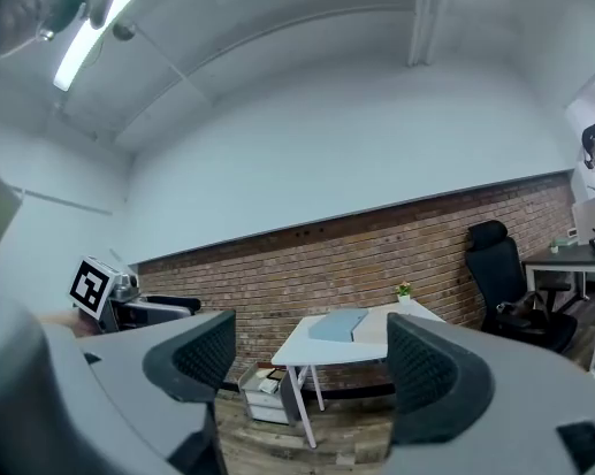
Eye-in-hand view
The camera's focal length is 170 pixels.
Determine whether the table located at (x=311, y=355) or pixel (x=341, y=190) is closer to the camera.
the table located at (x=311, y=355)
Depth reading at pixel (x=340, y=244)?
1233 millimeters
Depth estimate for pixel (x=274, y=259), please.
1365 millimeters
